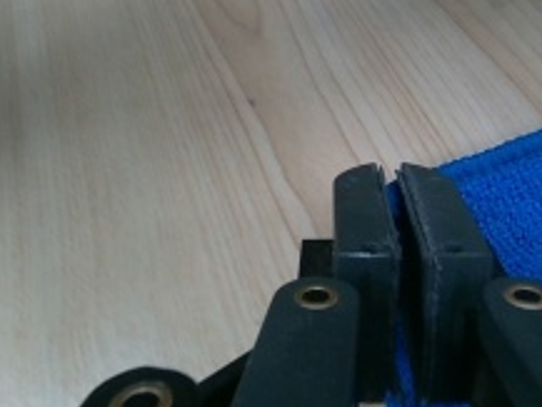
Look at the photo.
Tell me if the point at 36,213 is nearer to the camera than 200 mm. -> yep
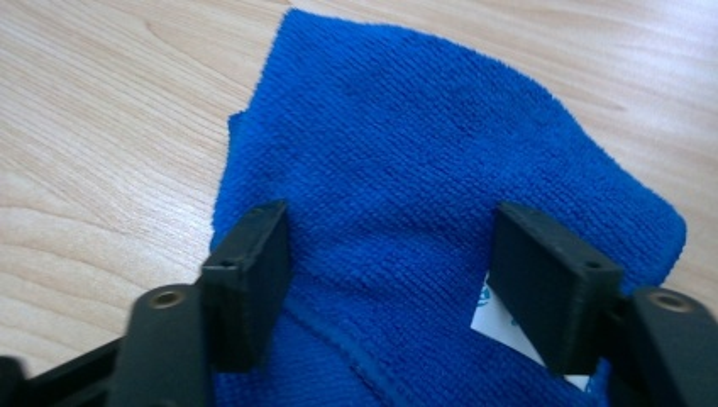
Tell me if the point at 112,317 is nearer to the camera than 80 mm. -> nope
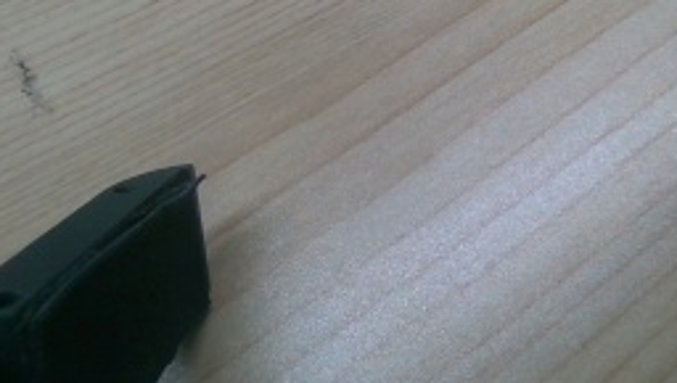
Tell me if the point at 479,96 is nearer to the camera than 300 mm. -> yep
